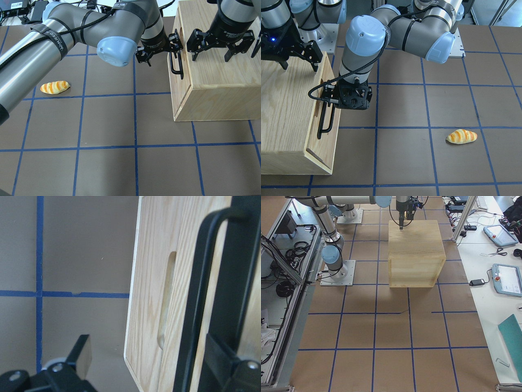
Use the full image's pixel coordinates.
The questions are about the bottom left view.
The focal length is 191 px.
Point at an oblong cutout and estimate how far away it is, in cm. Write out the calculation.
Location: (167, 302)
Opposite edges: (159, 346), (172, 251)
Size in pixels = √((172 - 159)² + (346 - 251)²) = 96 px
Physical size ≈ 12.4 cm
Depth = focal length · physical size / size in pixels = 191 · 12.4 / 96 = 24.7 cm
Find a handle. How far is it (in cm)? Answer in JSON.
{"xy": [200, 298], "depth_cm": 12.8}
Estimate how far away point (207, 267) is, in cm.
12.3
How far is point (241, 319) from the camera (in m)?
0.12
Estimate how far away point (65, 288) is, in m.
0.35
